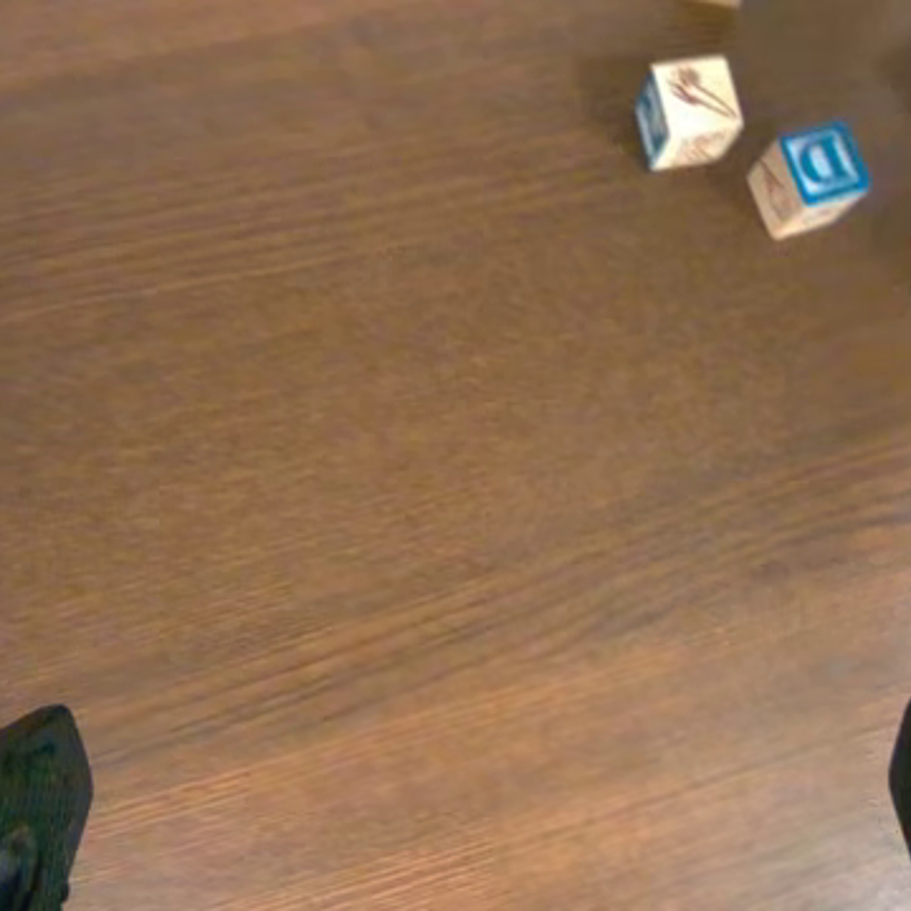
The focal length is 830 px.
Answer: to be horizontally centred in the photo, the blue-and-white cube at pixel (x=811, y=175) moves left.
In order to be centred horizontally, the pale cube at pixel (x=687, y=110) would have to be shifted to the left.
